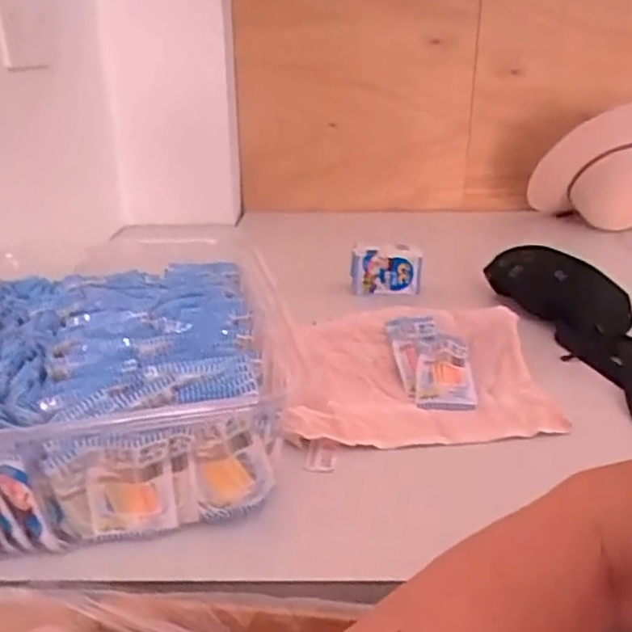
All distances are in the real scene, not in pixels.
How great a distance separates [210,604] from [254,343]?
0.890 feet

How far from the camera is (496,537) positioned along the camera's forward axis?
0.350 meters

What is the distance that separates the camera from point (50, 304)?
0.720m

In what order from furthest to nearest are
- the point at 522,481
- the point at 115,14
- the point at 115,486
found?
1. the point at 115,14
2. the point at 522,481
3. the point at 115,486

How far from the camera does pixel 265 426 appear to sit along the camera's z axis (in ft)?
1.618

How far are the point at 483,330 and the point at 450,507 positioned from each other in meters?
0.280

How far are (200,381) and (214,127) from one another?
1.062m

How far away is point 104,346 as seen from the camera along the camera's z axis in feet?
2.042

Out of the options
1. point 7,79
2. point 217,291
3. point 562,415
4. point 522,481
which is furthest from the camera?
point 7,79

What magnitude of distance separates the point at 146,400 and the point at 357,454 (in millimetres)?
215

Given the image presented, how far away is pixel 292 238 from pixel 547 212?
0.631 m

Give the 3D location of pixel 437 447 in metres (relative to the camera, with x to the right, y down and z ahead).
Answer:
(0.121, 0.131, 0.630)

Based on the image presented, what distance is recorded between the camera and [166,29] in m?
1.328

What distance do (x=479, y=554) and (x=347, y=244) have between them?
112.0 cm

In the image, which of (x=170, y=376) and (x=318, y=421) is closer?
(x=170, y=376)

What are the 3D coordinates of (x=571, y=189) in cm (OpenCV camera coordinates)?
(53.5, -26.5, 132.4)

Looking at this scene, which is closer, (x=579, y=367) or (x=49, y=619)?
(x=49, y=619)

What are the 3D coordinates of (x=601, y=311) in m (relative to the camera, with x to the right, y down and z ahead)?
(0.380, -0.006, 0.843)

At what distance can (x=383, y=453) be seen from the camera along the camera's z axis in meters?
0.618

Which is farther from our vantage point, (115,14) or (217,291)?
(115,14)

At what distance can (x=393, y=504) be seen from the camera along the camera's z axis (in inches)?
22.49

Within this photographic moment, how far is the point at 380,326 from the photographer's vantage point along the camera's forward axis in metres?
0.761

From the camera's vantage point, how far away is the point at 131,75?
1.481 metres
